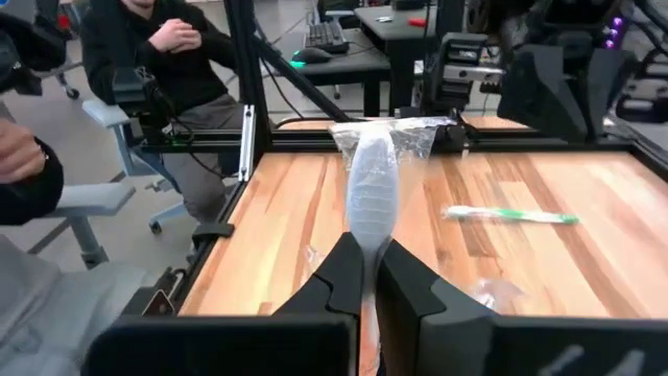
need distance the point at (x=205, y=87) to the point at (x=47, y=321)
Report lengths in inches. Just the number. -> 41.2
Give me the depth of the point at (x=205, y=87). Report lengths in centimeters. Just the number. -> 141.3
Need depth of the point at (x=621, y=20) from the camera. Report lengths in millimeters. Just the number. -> 246
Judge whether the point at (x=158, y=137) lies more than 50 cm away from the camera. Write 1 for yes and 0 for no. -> 1
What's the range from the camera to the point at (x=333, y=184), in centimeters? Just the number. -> 62.2
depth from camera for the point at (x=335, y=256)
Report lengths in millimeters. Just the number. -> 86
